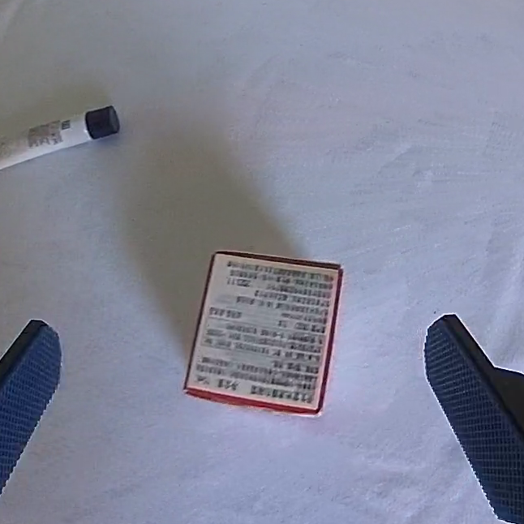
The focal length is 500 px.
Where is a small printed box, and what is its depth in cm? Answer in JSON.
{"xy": [264, 335], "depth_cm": 13.3}
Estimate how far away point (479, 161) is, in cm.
19.2
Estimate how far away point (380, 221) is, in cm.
18.8
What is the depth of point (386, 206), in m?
0.190
